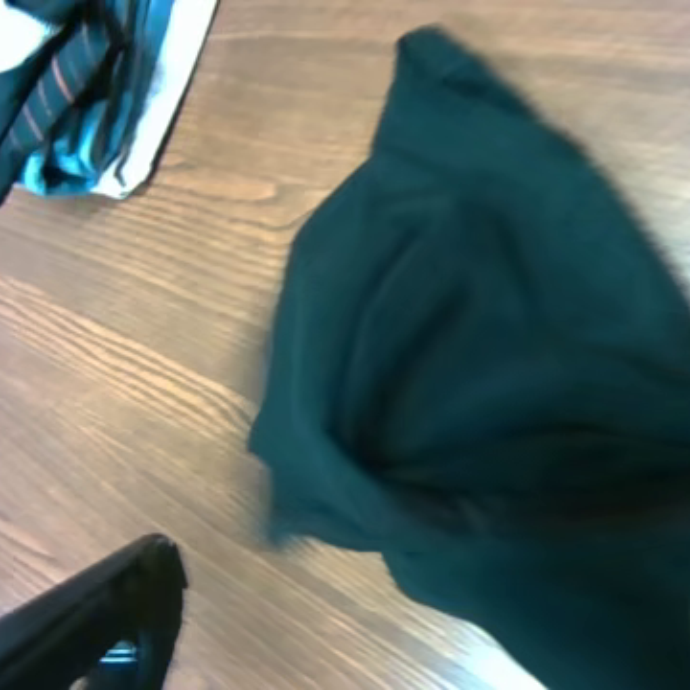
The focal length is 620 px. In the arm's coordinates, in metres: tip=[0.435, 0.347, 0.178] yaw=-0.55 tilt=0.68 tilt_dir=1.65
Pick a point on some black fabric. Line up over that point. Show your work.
Black fabric: at (487, 437)
Going straight down, the gripper lands at: (622, 471)
Error right in the image: about -0.054 m
Error up in the image: about 0.011 m
Image right, in the arm's axes = (cos(yaw), sin(yaw)) = (cos(-0.55), sin(-0.55)) = (0.853, -0.523)
Image up, in the arm's axes = (-sin(yaw), cos(yaw)) = (0.523, 0.853)
Move = error right * image right + error up * image up = -0.054 * (0.853, -0.523) + 0.011 * (0.523, 0.853) = (-0.040, 0.038) m
New position = tip + move = (0.435, 0.347) + (-0.040, 0.038) = (0.395, 0.385) m
Distance to move = sqrt((-0.040)^2 + 0.038^2) = 0.055 m
Lined up to begin with (within 0.02 m)? 0.055 >= 0.02, so no
